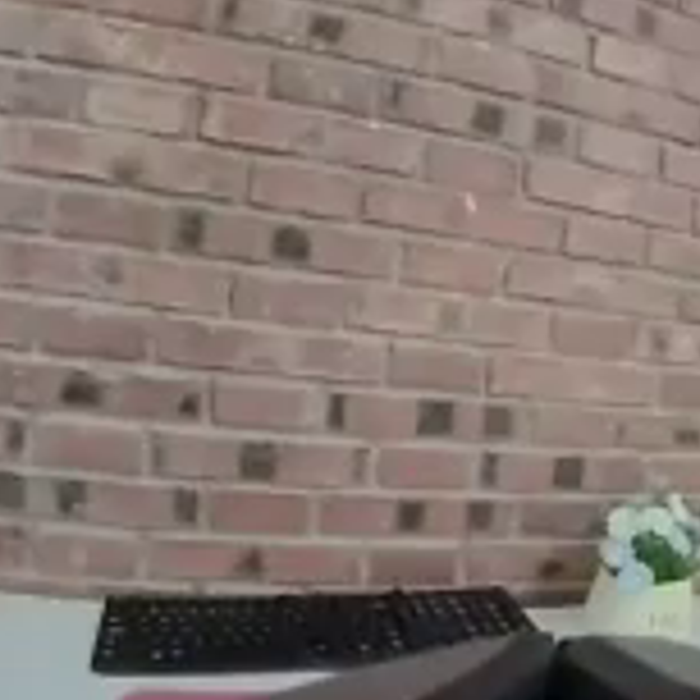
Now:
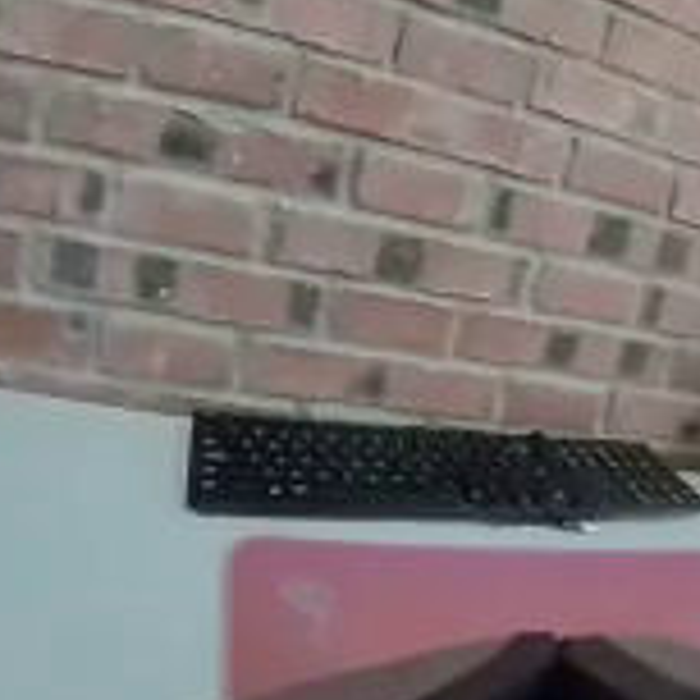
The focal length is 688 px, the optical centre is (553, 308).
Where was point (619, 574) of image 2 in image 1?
out of view
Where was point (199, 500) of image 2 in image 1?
[100, 665]
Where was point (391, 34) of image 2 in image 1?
[225, 289]
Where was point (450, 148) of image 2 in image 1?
[285, 369]
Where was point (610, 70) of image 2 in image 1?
[413, 285]
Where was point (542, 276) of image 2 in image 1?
[382, 459]
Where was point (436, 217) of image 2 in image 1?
[283, 424]
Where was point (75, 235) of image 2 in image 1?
[6, 468]
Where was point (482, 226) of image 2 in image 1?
[322, 426]
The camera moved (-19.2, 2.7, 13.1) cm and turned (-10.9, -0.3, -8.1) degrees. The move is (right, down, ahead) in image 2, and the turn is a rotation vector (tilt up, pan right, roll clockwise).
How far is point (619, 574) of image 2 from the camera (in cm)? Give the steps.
Match in image 1: out of view, so can't triangulate
Depth ≈ 50.1 cm
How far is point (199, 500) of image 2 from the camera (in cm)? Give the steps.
Match in image 1: (100, 665)
Lens distortion: too large to triangulate
Depth ≈ 41.2 cm
